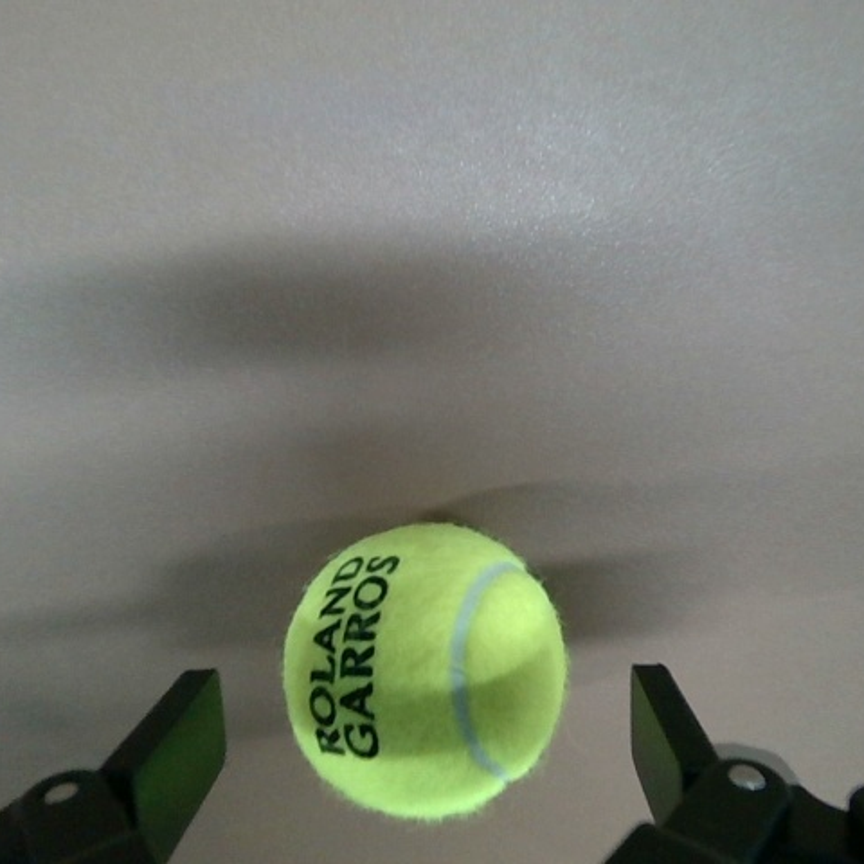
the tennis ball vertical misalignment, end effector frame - 0.6 inches up
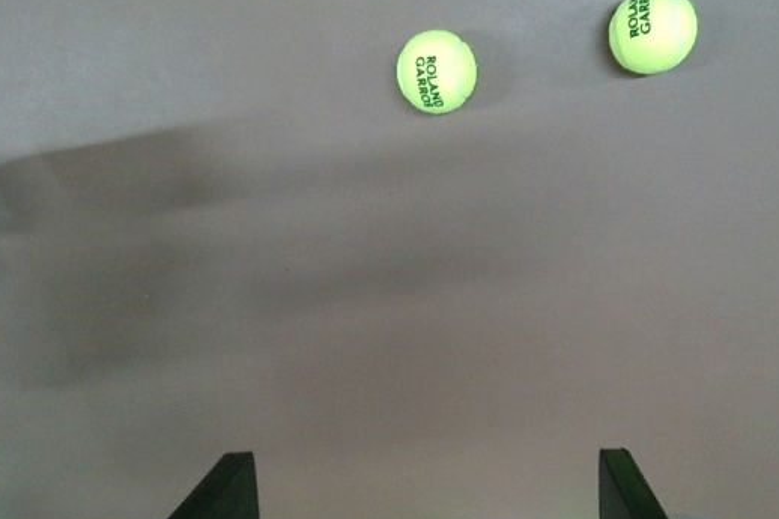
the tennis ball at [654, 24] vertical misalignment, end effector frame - 7.8 inches up
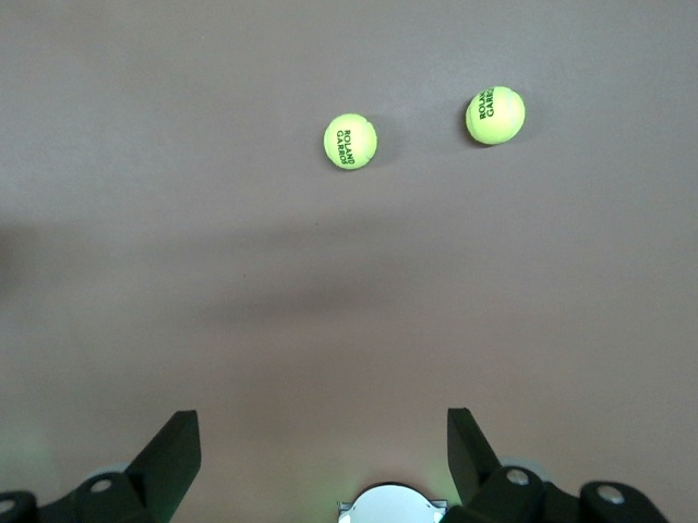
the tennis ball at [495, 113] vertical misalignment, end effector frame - 7.7 inches up
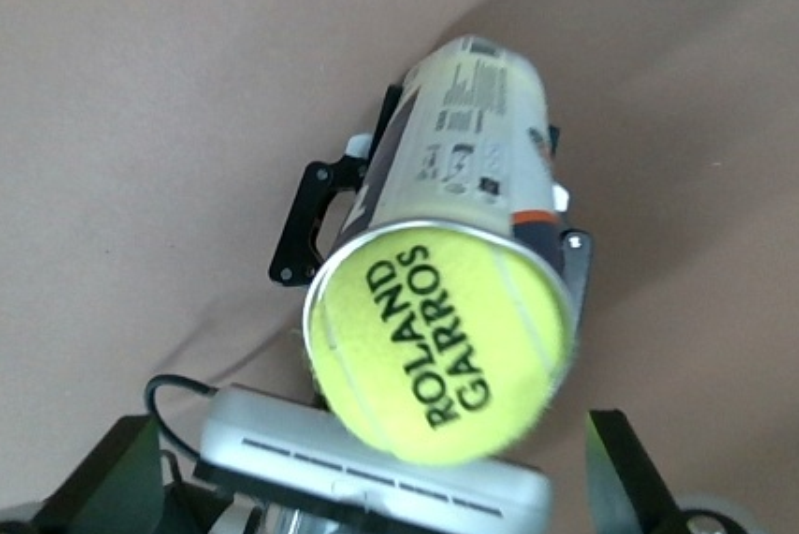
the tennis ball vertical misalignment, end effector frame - 0.4 inches up
